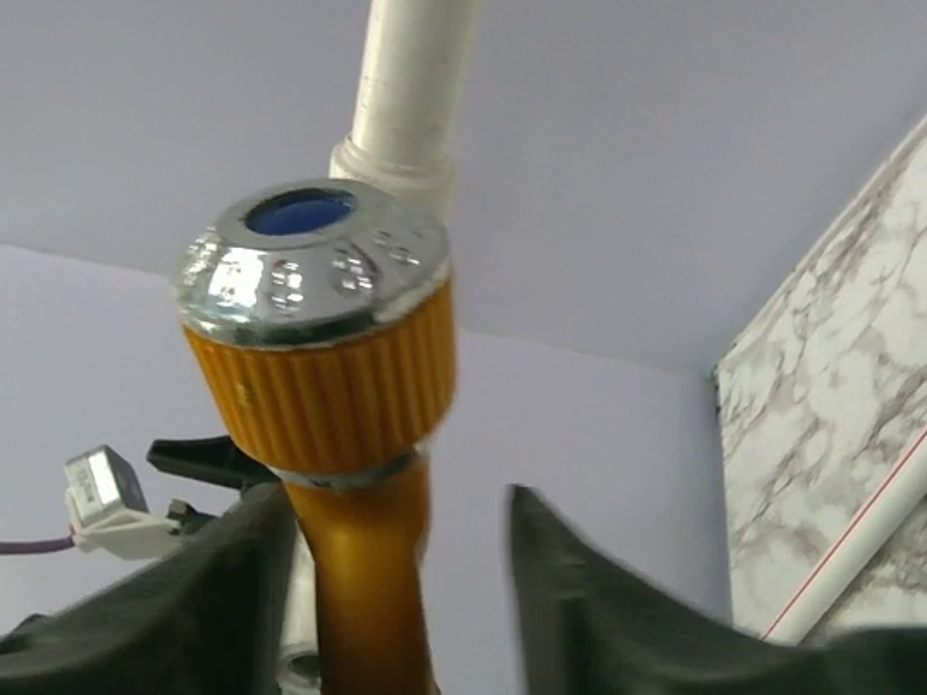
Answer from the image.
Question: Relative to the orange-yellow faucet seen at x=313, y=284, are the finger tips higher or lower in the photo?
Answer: lower

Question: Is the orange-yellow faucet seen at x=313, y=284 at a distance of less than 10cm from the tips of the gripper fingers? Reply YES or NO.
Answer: YES

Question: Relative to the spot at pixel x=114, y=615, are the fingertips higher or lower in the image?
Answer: higher

